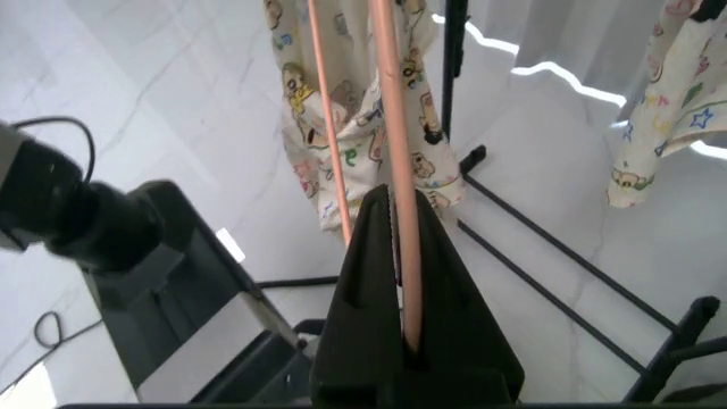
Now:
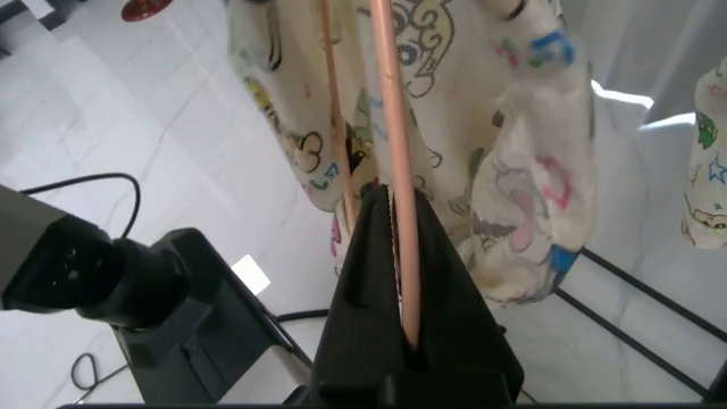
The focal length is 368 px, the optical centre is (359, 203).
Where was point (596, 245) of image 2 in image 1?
[560, 233]
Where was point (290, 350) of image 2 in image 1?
[258, 299]
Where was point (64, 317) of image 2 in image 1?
[28, 276]
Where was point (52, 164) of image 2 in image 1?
[19, 119]
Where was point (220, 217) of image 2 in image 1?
[197, 185]
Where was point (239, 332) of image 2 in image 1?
[209, 279]
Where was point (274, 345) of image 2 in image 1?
[243, 292]
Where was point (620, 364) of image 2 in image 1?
[572, 342]
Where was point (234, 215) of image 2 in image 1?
[211, 183]
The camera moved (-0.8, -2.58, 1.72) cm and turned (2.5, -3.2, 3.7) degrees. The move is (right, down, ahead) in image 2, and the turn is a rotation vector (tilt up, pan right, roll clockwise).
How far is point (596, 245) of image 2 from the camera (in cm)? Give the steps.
Match in image 1: (560, 233)
Lens distortion: small
With the camera's turn undone = (560, 233) rotated by (-2.5, 3.2, -3.7) degrees = (591, 236)
Parallax in y = 236 - 245 = -9 px, too small to triangulate
Estimated depth ≈ 101.3 cm
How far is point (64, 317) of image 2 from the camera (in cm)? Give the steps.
Match in image 1: (28, 276)
Lens distortion: small
With the camera's turn undone = (28, 276) rotated by (-2.5, 3.2, -3.7) degrees = (66, 309)
Parallax in y = 309 - 317 = -8 px, too small to triangulate
Estimated depth ≈ 128.8 cm
